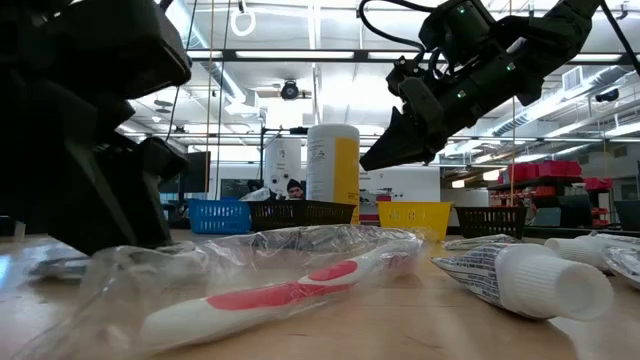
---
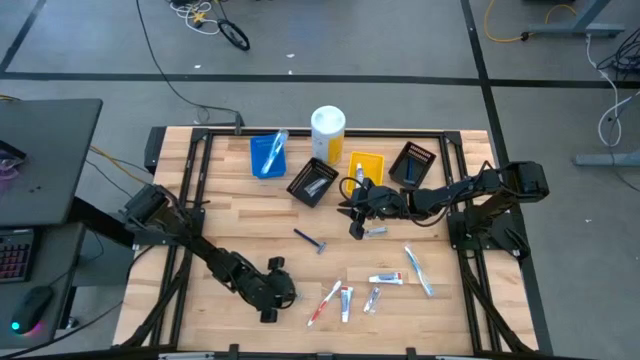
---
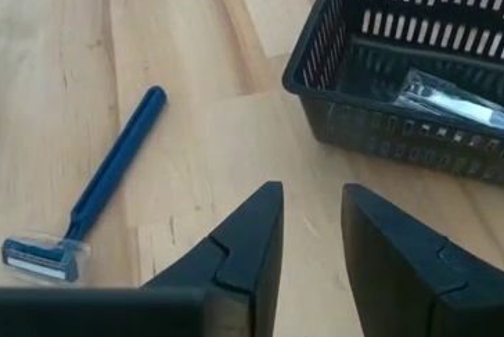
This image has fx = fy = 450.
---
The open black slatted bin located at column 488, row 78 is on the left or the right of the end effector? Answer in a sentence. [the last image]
That's right.
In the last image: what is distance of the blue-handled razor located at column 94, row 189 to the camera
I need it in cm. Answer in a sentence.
The camera is 22.0 cm from the blue-handled razor located at column 94, row 189.
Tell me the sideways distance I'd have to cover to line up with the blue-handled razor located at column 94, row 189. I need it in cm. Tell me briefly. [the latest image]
Approximately 10.0 cm left.
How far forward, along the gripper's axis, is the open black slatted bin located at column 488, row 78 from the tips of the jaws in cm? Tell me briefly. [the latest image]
About 15.7 cm, forward only.
